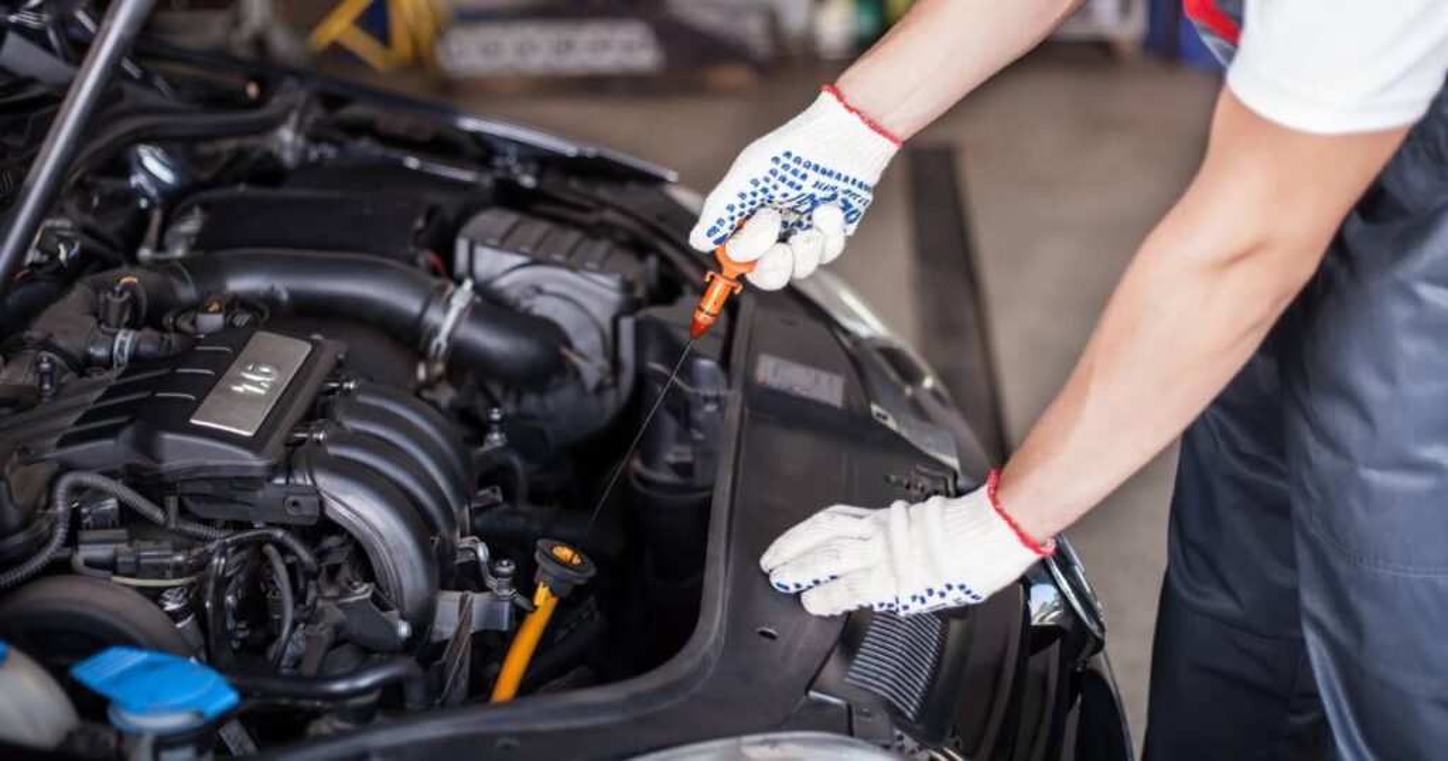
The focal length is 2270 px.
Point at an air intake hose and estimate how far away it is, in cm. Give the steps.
Position in the image: (385, 307)
Edges: (174, 265), (562, 354)
Size in the image = √((562 − 174)² + (354 − 265)²) = 398 px
True size ≈ 34.0 cm
Depth = focal length × true size / size in the image = 2270 × 34.0 / 398 = 193.9 cm
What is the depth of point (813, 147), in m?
1.727
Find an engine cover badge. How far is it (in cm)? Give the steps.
Position in the image: (252, 385)
Edges: (212, 426), (294, 338)
Size in the image = √((294 − 212)² + (426 − 338)²) = 120 px
True size ≈ 8.8 cm
Depth = focal length × true size / size in the image = 2270 × 8.8 / 120 = 166.5 cm
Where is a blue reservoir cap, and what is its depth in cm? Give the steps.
Position in the image: (156, 690)
Edges: (71, 671), (234, 706)
Size in the image = √((234 − 71)² + (706 − 671)²) = 167 px
True size ≈ 10.4 cm
Depth = focal length × true size / size in the image = 2270 × 10.4 / 167 = 141.4 cm
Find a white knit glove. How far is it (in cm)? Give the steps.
Position in the image: (902, 553)
Edges: (761, 566), (1052, 539)
Size in the image = √((1052 − 761)² + (566 − 539)²) = 292 px
True size ≈ 20.5 cm
Depth = focal length × true size / size in the image = 2270 × 20.5 / 292 = 159.4 cm
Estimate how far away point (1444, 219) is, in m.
1.526
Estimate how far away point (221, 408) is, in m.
1.618
